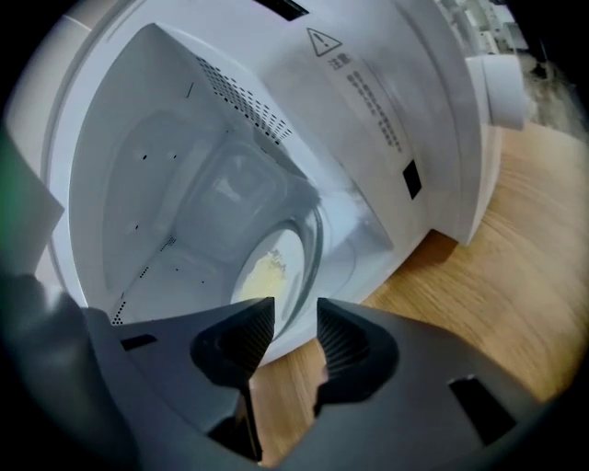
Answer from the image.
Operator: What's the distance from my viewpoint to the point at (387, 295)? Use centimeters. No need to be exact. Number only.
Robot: 11
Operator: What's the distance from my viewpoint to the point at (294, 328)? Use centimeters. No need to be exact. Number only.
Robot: 11
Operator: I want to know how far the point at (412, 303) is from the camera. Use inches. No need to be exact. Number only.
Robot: 4
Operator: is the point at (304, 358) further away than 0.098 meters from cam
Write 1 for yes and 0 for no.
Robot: 1
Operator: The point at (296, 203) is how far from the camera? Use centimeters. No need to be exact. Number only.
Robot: 23
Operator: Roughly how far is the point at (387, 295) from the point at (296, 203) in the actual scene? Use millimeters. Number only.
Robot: 183
